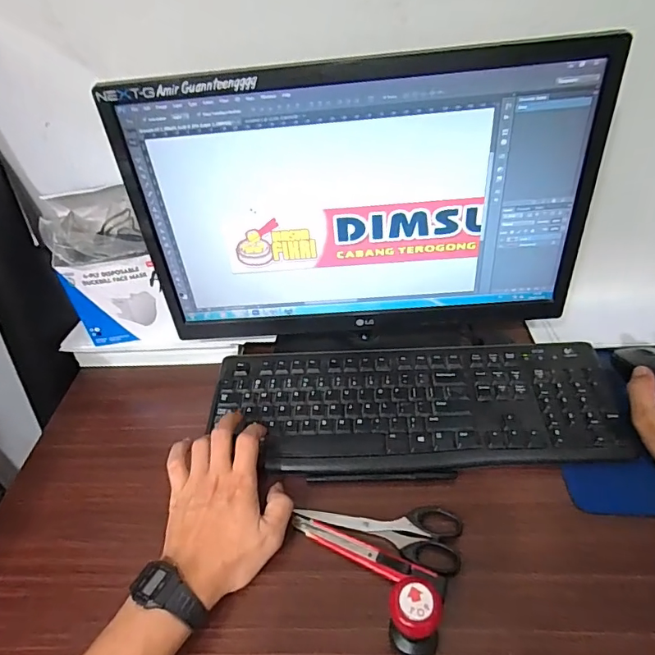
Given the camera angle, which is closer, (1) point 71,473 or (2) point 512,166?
(2) point 512,166

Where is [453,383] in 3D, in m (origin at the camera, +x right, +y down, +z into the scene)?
(0.141, 0.063, 0.521)

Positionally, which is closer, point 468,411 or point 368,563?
point 368,563

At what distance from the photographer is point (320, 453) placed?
0.487 meters

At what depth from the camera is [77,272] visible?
529 millimetres

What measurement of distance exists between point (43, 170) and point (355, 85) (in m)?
0.392

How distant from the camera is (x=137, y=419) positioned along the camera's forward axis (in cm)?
59.2

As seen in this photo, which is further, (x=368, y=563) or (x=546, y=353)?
(x=546, y=353)

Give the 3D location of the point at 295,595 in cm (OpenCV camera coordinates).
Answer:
(-2.7, 22.7, 39.3)

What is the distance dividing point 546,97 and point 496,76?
46 millimetres

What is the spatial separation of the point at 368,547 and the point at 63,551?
0.299 m

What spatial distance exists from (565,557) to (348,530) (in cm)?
18.9

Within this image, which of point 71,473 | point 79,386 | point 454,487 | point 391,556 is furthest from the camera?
point 79,386

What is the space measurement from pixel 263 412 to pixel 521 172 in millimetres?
357

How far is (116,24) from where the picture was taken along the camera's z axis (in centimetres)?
47.4

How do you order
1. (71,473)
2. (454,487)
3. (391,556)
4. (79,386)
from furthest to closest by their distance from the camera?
(79,386), (71,473), (454,487), (391,556)

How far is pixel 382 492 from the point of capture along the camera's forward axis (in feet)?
1.494

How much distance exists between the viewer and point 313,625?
1.239 feet

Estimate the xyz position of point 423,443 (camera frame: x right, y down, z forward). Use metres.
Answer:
(0.098, 0.119, 0.475)

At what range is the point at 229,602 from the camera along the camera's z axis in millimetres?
386

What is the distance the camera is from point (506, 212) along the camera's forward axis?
45.0 centimetres

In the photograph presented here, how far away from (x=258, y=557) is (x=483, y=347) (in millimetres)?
336

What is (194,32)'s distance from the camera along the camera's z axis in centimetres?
49.6
